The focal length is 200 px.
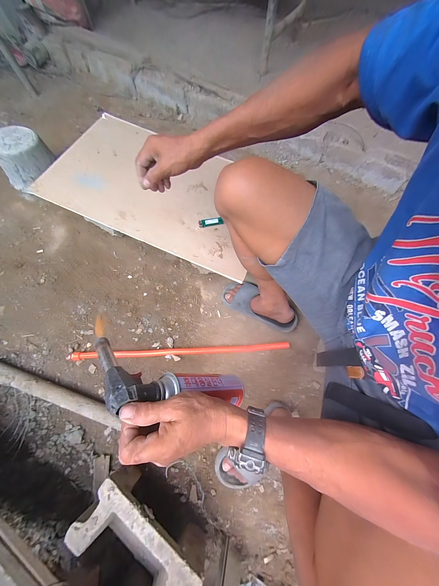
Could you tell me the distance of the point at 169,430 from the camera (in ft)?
0.772

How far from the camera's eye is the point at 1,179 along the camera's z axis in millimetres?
966

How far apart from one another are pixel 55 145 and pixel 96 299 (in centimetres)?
104.9

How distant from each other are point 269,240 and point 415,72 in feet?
0.767

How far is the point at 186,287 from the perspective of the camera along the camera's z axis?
0.814 meters

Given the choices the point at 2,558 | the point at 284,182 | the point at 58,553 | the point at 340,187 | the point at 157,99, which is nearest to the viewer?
the point at 284,182

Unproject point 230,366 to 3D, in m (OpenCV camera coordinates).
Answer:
(0.038, 0.261, 0.718)

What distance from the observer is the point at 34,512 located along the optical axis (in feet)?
1.921

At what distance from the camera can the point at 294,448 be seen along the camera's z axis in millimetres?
243

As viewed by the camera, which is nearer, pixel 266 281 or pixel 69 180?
pixel 266 281

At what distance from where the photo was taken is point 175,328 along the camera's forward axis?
30.04 inches

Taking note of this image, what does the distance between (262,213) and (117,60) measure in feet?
5.857

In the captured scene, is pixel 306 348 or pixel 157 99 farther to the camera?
pixel 157 99

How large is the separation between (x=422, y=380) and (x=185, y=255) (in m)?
0.553

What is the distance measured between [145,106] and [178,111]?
0.884 ft

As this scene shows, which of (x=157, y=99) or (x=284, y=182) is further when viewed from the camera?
(x=157, y=99)

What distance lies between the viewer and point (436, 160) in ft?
0.736

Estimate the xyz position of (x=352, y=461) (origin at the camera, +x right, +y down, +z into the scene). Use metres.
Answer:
(0.147, 0.187, 0.225)

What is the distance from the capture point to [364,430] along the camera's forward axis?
257 millimetres

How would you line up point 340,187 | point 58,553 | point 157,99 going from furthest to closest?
1. point 157,99
2. point 340,187
3. point 58,553

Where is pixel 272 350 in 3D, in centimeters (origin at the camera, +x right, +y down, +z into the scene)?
(18.8, 20.5, 71.9)

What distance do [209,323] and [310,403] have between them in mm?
429

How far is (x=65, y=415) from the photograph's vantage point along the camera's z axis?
668mm
